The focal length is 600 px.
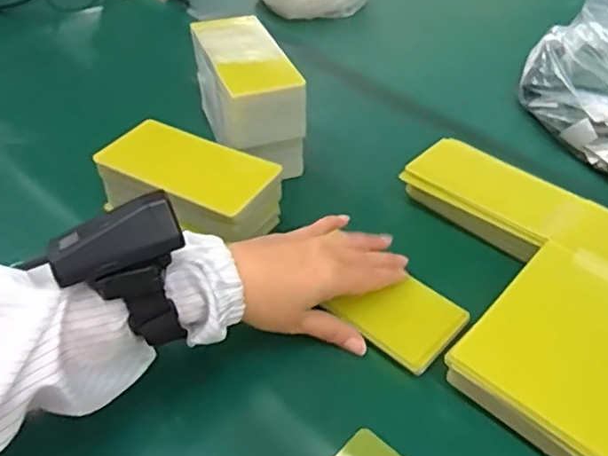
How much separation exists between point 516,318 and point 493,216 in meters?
0.119

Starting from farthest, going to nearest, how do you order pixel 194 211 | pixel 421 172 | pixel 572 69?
pixel 572 69, pixel 421 172, pixel 194 211

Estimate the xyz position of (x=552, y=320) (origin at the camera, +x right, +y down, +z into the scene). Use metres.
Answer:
(0.176, 0.065, 0.411)

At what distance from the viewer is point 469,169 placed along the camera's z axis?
1.779 feet

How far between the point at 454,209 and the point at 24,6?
2.163 feet

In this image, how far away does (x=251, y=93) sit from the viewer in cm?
51.2

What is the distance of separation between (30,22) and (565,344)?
74.6 cm

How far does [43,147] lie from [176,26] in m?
0.302

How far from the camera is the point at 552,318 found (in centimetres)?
41.1

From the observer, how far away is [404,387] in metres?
0.419

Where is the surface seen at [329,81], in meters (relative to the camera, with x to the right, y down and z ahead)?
(0.035, -0.184, 0.752)

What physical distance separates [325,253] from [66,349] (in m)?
0.172

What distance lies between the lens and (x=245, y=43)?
578 mm

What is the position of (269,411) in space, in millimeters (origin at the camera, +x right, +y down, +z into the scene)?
(-21, 121, 409)

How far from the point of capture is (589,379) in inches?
14.88

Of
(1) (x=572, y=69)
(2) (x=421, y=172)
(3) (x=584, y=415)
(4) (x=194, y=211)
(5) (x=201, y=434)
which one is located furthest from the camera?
(1) (x=572, y=69)

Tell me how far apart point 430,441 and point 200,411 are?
0.501ft

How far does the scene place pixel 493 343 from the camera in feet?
1.315

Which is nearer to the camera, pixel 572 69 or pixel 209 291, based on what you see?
pixel 209 291

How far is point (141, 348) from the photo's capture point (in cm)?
40.1

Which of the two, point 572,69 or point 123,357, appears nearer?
point 123,357

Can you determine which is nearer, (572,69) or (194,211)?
(194,211)

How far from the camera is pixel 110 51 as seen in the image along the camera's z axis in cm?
81.0
